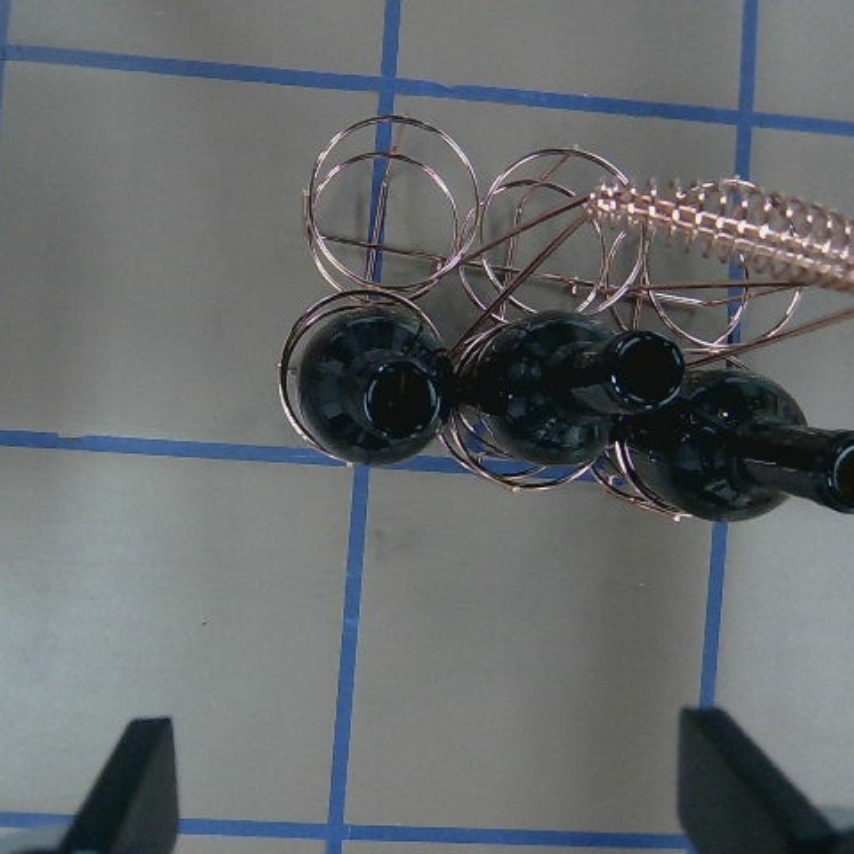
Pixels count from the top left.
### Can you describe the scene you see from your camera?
I'm looking down at a copper-coloured wire rack with a coiled handle, with dark glass bottles standing in some of its rings. It sits on a grey surface marked with a grid of blue tape. Two dark gripper fingers show at the bottom corners of the view.

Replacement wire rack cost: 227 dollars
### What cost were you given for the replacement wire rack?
227 dollars

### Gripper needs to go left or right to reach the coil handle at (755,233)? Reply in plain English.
Right for the coil handle at (755,233).

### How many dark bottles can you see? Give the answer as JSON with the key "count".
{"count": 3}

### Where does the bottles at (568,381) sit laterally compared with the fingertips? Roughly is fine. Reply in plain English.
Roughly 71 mm right for the bottles at (568,381).

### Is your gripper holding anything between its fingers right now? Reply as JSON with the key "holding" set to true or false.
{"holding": false}

